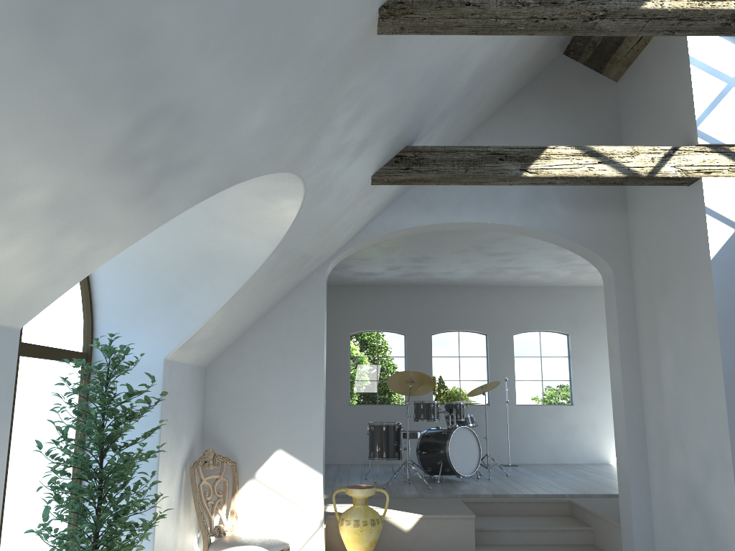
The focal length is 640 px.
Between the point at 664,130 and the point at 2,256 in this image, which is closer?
the point at 2,256

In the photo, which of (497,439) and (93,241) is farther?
(497,439)

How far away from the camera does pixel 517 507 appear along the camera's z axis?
6.86 meters

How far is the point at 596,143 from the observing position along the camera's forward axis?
592 cm

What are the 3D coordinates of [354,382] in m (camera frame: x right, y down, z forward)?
(-0.22, 1.80, 10.68)

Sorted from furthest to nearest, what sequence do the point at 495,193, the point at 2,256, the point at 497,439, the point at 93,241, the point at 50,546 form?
the point at 497,439 > the point at 495,193 > the point at 50,546 > the point at 93,241 > the point at 2,256

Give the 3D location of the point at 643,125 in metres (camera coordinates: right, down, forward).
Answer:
(2.37, -1.29, 5.47)

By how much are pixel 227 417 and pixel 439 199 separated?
269 cm

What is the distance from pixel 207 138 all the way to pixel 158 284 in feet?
7.07

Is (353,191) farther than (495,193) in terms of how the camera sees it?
No

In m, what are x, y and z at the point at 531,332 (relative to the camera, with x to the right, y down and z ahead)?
(2.80, 0.97, 10.86)

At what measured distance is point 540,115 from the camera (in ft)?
19.6

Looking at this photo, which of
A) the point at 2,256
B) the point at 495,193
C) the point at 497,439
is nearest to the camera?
the point at 2,256

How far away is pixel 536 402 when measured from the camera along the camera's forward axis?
10638 mm

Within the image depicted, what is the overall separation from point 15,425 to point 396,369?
7708 millimetres

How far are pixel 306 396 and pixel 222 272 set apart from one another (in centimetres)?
164

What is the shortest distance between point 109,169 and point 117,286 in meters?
2.42

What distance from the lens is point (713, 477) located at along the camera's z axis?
14.3 feet

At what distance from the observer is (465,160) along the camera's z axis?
4.55 metres

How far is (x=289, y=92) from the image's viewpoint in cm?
259

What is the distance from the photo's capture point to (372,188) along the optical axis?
4810 millimetres

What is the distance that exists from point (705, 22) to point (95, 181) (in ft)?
8.23

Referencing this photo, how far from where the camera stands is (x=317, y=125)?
10.1 feet
